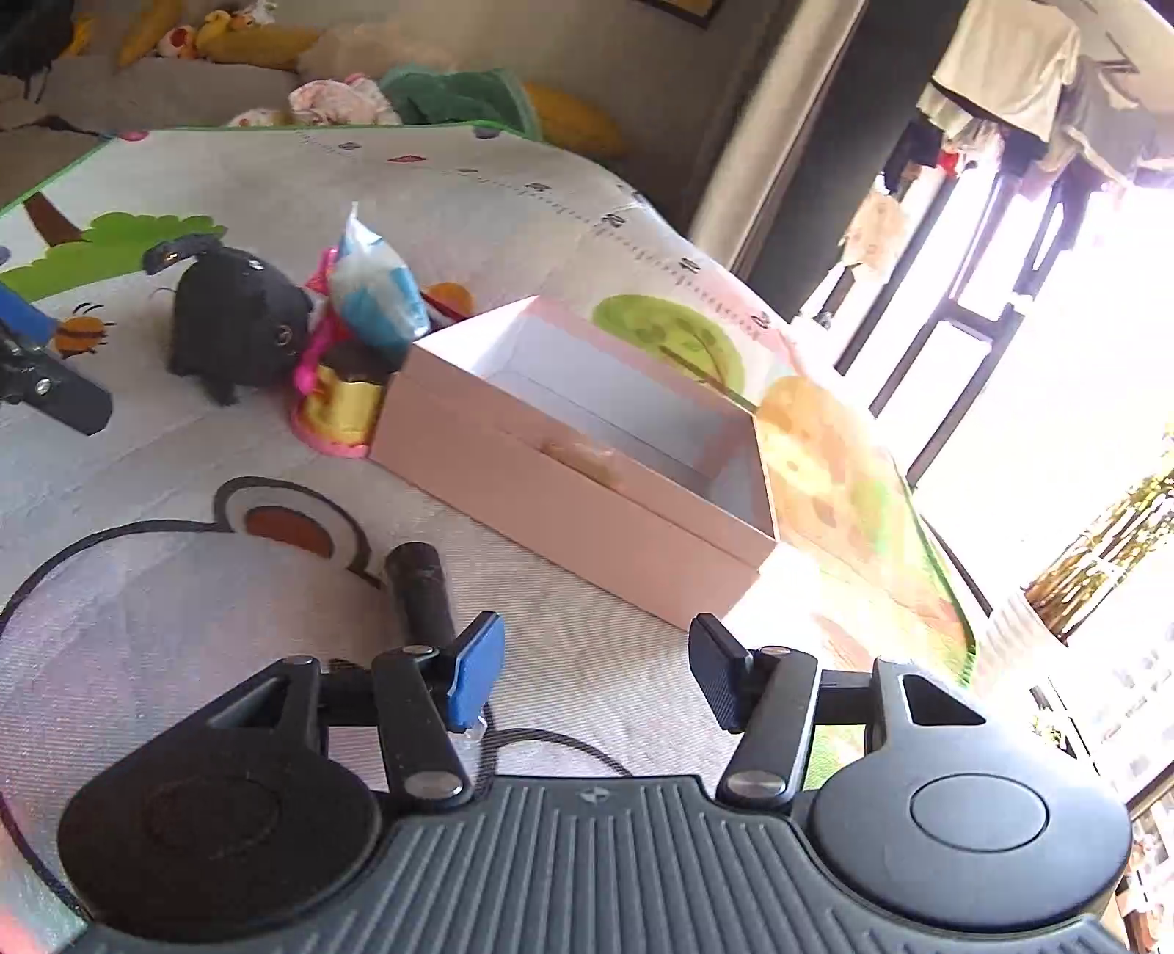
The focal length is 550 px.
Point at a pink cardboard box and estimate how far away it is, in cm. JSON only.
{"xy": [540, 425], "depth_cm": 24.1}
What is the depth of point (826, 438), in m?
0.54
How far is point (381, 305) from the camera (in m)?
0.26
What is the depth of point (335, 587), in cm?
19.4
